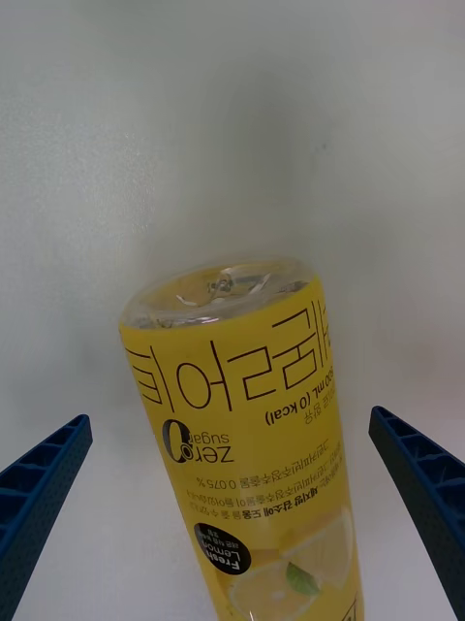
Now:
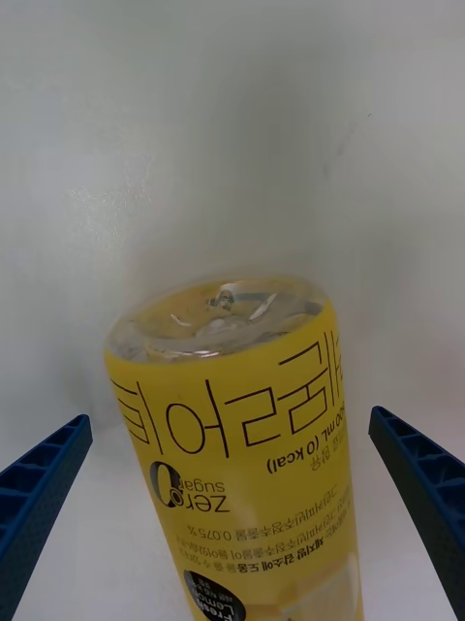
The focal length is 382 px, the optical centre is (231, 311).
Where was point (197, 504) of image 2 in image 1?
[205, 456]
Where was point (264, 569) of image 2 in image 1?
[266, 514]
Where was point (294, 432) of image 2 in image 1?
[287, 387]
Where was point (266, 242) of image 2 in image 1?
[261, 230]
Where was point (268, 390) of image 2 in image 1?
[264, 349]
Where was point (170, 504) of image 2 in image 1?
[181, 459]
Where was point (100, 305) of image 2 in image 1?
[111, 291]
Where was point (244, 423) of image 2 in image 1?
[244, 379]
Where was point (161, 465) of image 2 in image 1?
[172, 422]
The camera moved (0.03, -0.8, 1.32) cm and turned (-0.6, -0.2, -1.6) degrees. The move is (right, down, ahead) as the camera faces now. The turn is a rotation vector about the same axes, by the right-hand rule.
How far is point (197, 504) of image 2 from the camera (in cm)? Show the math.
In image 1: (205, 456)
Lens distortion: small
With the camera's turn undone = (205, 456) rotated by (0.6, 0.2, 1.6) degrees = (202, 451)
Shift in y = 451 - 504 = -53 px
Pixels from centre = 451 - 311 = 140 px
Depth = (focal length * move down - pixels from centre * move ahead) / shift = (382 * (-0.8) - 140 * 1.32) / (-53) = (-305.6 - 184.8) / (-53) = -490.4 / (-53) = 9.3 cm
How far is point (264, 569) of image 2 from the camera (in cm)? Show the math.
In image 1: (266, 514)
Lens distortion: small
With the camera's turn undone = (266, 514) rotated by (0.6, 0.2, 1.6) degrees = (262, 510)
Shift in y = 510 - 569 = -59 px
Pixels from centre = 510 - 311 = 199 px
Depth = (focal length * move down - pixels from centre * move ahead) / shift = (382 * (-0.8) - 199 * 1.32) / (-59) = (-305.6 - 262.68) / (-59) = -568.28 / (-59) = 9.6 cm
